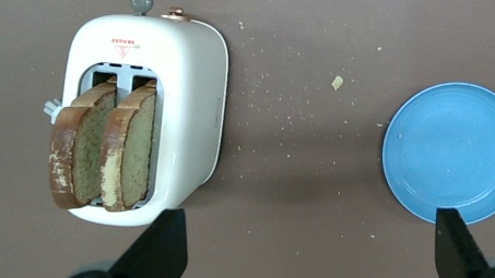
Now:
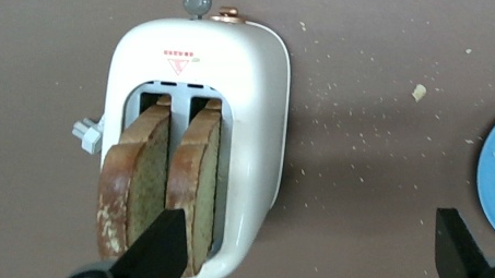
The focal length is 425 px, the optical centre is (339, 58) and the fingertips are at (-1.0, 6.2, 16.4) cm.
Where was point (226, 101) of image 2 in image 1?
[160, 80]
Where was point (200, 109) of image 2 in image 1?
[140, 86]
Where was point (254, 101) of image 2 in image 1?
[182, 80]
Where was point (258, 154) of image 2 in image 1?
[186, 122]
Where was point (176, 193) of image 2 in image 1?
[109, 142]
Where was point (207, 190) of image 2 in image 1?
[140, 147]
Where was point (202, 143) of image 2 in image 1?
[134, 108]
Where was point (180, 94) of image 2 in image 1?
[124, 73]
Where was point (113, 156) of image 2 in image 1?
[63, 114]
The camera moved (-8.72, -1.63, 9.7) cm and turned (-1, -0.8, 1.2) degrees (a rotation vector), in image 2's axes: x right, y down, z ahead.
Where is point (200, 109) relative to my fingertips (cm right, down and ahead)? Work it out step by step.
Match in image 1: (140, 86)
Lens distortion: small
Without the rotation = (140, 86) rotated by (1, 0.8, -1.2) degrees = (148, 82)
Parallax in x = 148 - 200 = -52 px
Pixels from centre = 148 - 339 = -191 px
Depth = (focal length · move right - pixels from centre · move ahead) / parallax = (425 · (-8.72) - (-191) · 9.7) / (-52) = (-3706 - (-1852.7)) / (-52) = -1853.3 / (-52) = 35.6 cm
Right of the camera = (x - centre x) · depth / focal length = (200 - 339) · 35.6 / 425 = -11.6 cm
Down from the camera = (y - centre y) · depth / focal length = (109 - 58) · 35.6 / 425 = 4.3 cm
Offset = (right, down, depth) - fingertips = (-11.6, 4.3, 35.6) - (-1.0, 6.2, 16.4) = (-10.6, -1.9, 19.2) cm
Is that point where the fingertips would close? no
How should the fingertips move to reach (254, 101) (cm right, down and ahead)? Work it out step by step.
Match in image 1: (182, 80)
Lens distortion: small
Without the rotation = (182, 80) rotated by (1, 0.8, -1.2) degrees = (189, 76)
Parallax in x = 189 - 254 = -65 px
Pixels from centre = 189 - 339 = -150 px
Depth = (focal length · move right - pixels from centre · move ahead) / parallax = (425 · (-8.72) - (-150) · 9.7) / (-65) = (-3706 - (-1455)) / (-65) = -2251 / (-65) = 34.6 cm
Right of the camera = (x - centre x) · depth / focal length = (254 - 339) · 34.6 / 425 = -6.9 cm
Down from the camera = (y - centre y) · depth / focal length = (101 - 58) · 34.6 / 425 = 3.5 cm
Offset = (right, down, depth) - fingertips = (-6.9, 3.5, 34.6) - (-1.0, 6.2, 16.4) = (-5.9, -2.7, 18.2) cm
Is that point where the fingertips would close? no
